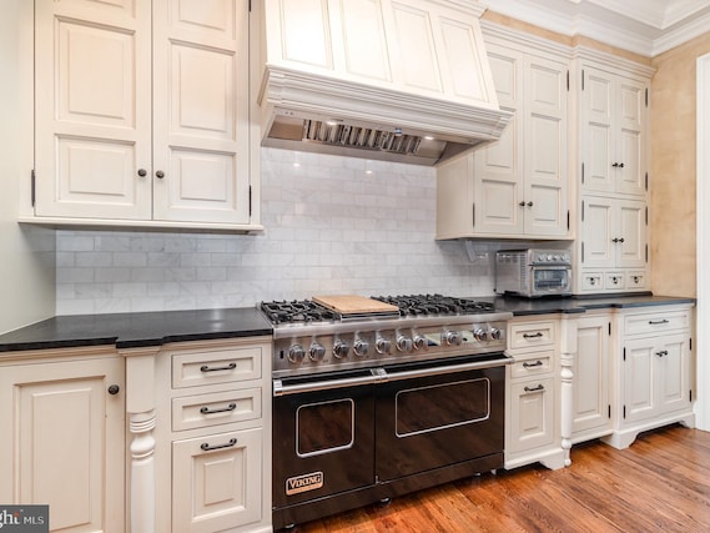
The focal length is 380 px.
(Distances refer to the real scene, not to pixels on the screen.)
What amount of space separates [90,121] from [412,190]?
6.04 feet

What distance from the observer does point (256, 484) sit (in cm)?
163

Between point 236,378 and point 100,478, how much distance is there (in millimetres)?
589

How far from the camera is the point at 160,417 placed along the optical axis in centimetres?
149

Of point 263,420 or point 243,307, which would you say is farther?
point 243,307

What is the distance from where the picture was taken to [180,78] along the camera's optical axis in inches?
71.0

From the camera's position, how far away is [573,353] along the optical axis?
2250 millimetres

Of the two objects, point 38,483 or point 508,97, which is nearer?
point 38,483

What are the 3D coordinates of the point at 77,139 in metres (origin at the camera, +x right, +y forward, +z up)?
(-1.19, 1.67, 0.55)

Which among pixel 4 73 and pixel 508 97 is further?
pixel 508 97

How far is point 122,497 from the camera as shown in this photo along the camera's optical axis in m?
1.47

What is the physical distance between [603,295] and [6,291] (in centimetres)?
350

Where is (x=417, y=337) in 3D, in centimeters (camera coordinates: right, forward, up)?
(31, 187, -35)

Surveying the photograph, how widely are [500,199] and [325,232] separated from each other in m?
1.20

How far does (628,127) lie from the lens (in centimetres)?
296

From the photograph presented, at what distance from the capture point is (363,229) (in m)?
2.55

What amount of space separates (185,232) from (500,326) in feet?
5.95

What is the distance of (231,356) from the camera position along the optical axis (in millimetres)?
1586

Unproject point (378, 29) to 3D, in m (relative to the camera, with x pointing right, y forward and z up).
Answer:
(0.12, 1.96, 1.21)

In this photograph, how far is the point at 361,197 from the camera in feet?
8.34

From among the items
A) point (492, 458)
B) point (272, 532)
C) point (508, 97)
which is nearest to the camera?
point (272, 532)

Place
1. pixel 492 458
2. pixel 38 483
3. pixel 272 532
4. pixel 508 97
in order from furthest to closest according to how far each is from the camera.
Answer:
pixel 508 97 > pixel 492 458 > pixel 272 532 > pixel 38 483

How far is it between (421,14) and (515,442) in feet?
7.97
